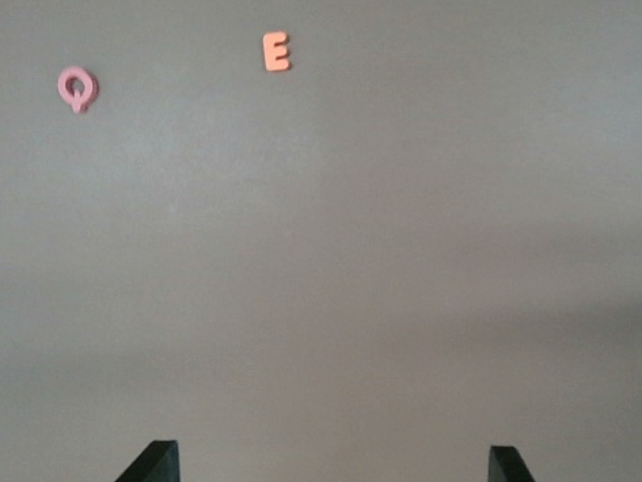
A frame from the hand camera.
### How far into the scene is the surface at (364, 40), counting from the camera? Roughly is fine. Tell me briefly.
The surface at (364, 40) appears at a camera distance of 48 centimetres.

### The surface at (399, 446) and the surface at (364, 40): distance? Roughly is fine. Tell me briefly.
A string stretched from the surface at (399, 446) to the surface at (364, 40) would measure 40 centimetres.

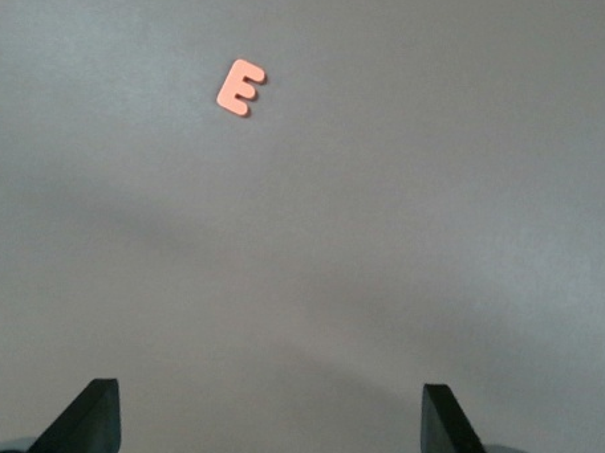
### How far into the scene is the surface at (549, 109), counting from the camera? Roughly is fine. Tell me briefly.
The surface at (549, 109) appears at a camera distance of 33 centimetres.

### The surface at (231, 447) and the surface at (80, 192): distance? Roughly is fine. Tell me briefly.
A string stretched from the surface at (231, 447) to the surface at (80, 192) would measure 19 centimetres.

